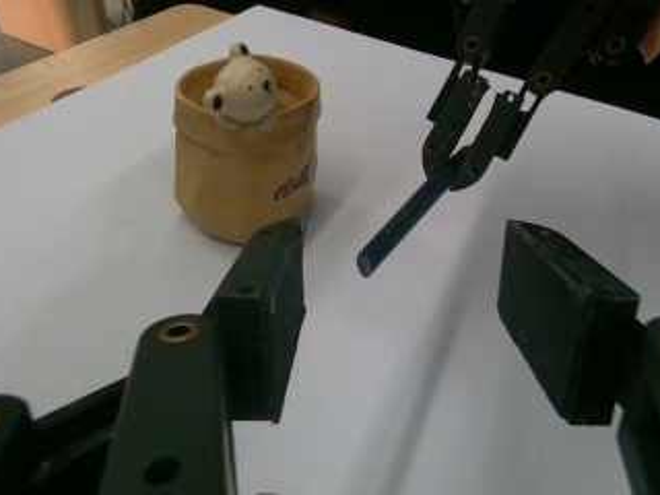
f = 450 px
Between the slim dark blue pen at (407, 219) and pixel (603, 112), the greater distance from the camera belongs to pixel (603, 112).
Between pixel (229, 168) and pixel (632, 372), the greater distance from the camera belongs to pixel (229, 168).
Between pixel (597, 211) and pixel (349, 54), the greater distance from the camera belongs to pixel (349, 54).
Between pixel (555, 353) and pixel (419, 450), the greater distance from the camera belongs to pixel (419, 450).
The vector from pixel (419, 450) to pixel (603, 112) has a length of 39.0cm.
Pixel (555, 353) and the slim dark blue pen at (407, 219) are 7.8cm apart.
